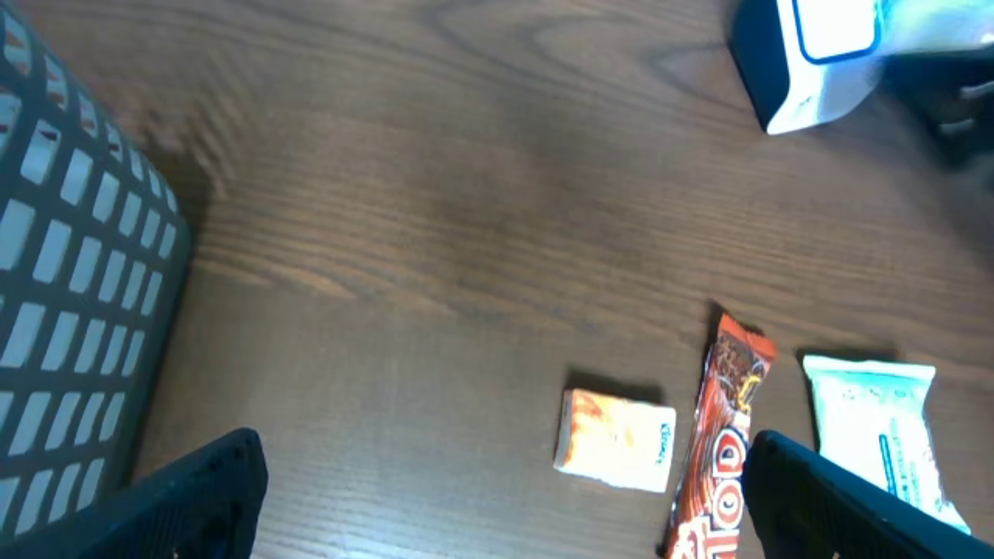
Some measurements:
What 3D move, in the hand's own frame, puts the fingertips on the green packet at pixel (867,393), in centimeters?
Shift 26.1 centimeters right, 15.6 centimeters down and 21.4 centimeters forward.
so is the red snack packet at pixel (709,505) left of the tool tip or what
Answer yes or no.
No.
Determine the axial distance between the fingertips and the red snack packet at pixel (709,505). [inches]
Around 6.3 inches forward.
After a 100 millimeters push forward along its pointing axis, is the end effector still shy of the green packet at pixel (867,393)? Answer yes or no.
Yes.
